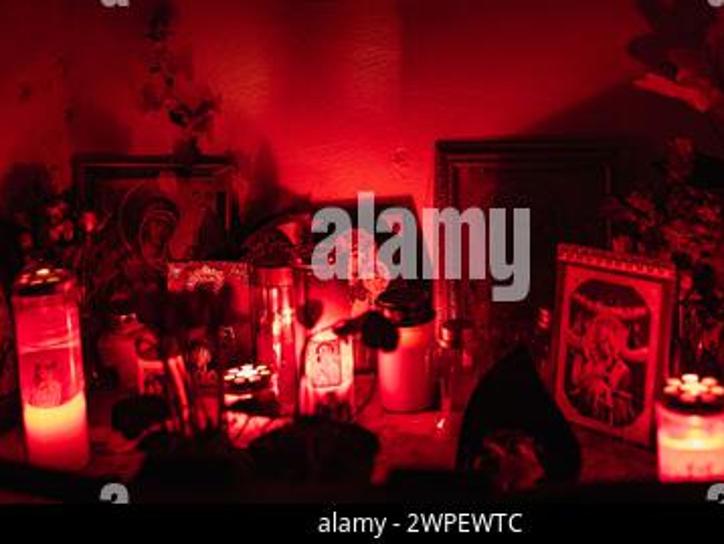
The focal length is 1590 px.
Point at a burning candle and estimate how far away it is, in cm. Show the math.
Pixel: (51, 369)
Opposite edges: (43, 269), (59, 468)
Span in the image = sqrt((59 - 43)^2 + (468 - 269)^2) = 200 px
Physical span ≈ 20.4 cm
Distance from the camera = focal length * physical span / span in the image = 1590 * 20.4 / 200 = 162.2 cm
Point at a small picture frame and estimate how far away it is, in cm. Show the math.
Pixel: (611, 338)
Opposite edges: (611, 253), (613, 435)
Span in the image = sqrt((613 - 611)^2 + (435 - 253)^2) = 182 px
Physical span ≈ 18.9 cm
Distance from the camera = focal length * physical span / span in the image = 1590 * 18.9 / 182 = 165.1 cm
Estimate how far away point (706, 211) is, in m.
1.61
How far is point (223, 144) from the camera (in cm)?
182.8
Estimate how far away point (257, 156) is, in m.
1.83
